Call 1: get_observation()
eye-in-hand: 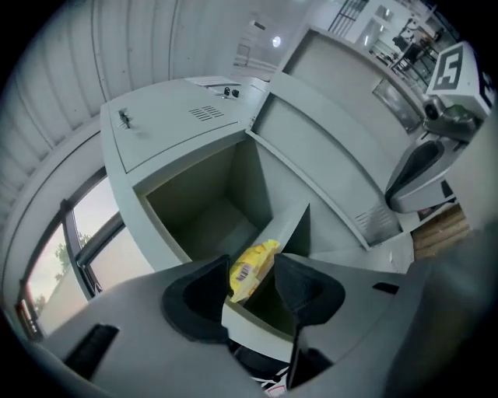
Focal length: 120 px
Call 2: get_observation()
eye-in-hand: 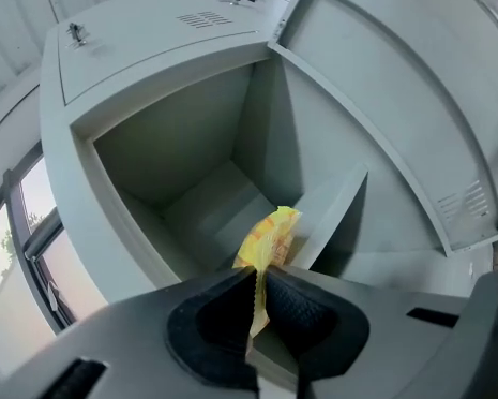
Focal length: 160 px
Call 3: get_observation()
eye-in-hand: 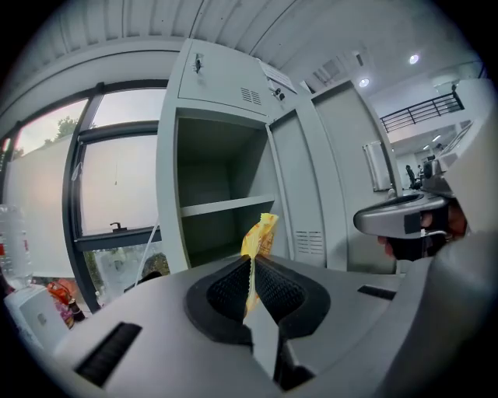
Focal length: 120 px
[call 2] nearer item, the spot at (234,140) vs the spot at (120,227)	spot at (120,227)
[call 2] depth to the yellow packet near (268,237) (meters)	0.113
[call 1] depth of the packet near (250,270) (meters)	0.134
